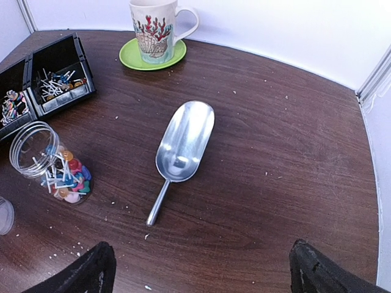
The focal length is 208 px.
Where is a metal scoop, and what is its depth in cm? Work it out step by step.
Pixel: (184, 143)
Opposite edges: (150, 226), (200, 101)
Size in pixels = sqrt((200 - 150)^2 + (226 - 101)^2) = 135 px
Real size: about 17.6 cm
Depth = focal length * real size / size in pixels = 208 * 17.6 / 135 = 27.1 cm
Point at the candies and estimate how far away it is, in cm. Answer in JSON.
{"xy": [68, 179], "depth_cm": 22.0}
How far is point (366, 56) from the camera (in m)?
0.377
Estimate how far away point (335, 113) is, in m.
0.389
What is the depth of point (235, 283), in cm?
22.1
